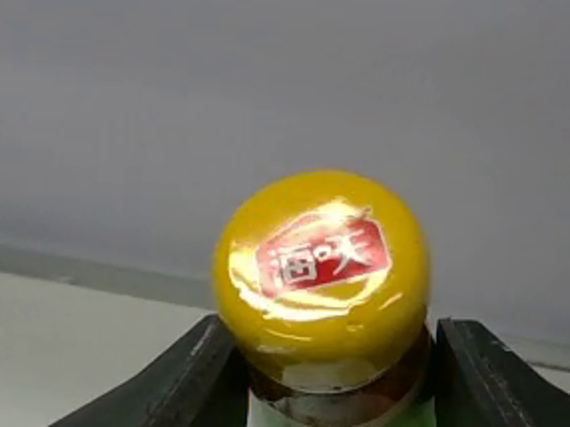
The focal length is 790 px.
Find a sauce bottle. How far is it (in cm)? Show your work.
Pixel: (321, 268)
Edges: (252, 396), (427, 383)
Span in the image = sqrt((427 - 252)**2 + (396 - 383)**2) = 175 px
Physical span ~ 2.3 cm
Depth = focal length * physical span / span in the image = 790 * 2.3 / 175 = 10.4 cm
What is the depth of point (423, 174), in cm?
56.2
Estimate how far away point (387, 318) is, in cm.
10.8
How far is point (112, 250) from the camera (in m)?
0.694
